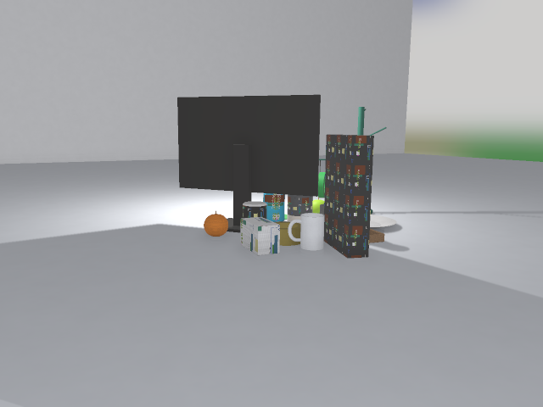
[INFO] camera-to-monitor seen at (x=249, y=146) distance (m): 1.5
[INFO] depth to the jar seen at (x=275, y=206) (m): 1.6
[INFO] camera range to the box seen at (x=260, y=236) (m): 1.2
